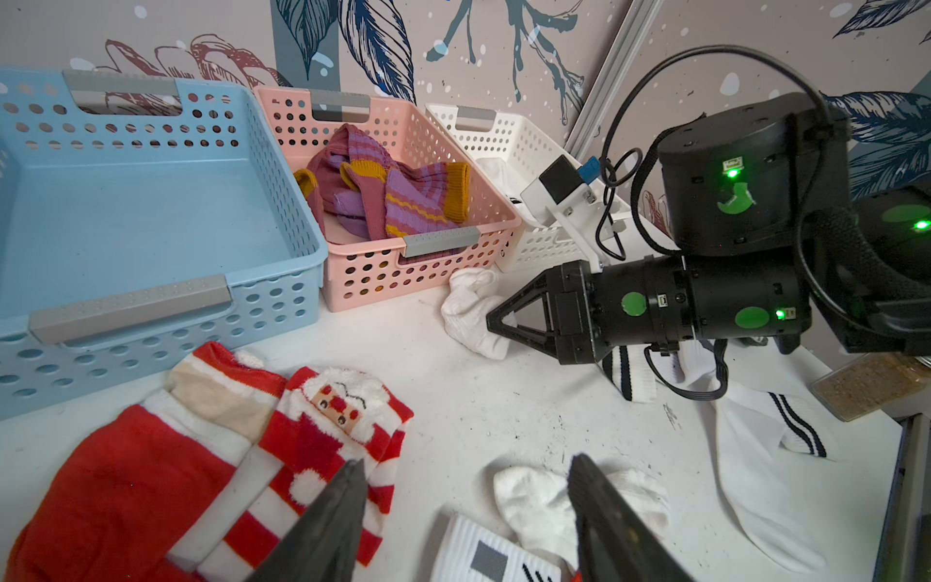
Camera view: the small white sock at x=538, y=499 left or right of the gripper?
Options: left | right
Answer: right
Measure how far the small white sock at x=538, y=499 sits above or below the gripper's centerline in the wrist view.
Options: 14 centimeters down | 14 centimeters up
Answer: 14 centimeters down
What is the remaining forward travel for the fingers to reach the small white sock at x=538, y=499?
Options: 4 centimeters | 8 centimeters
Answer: 8 centimeters
